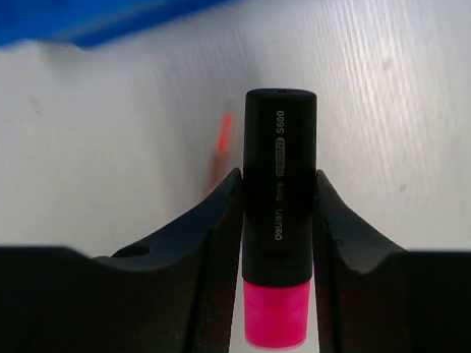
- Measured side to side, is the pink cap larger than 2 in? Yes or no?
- No
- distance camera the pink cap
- About 5.8 in.
